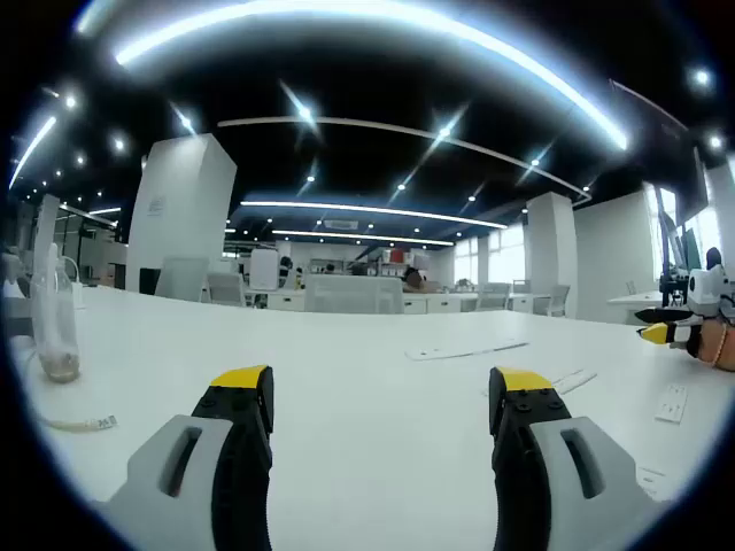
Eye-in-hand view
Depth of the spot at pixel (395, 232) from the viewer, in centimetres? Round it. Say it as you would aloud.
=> five hundred thirty-eight centimetres
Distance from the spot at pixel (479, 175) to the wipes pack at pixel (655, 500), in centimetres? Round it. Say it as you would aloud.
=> no wipes pack in this image
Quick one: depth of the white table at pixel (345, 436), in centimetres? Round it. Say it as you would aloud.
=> seventeen centimetres
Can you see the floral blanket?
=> no
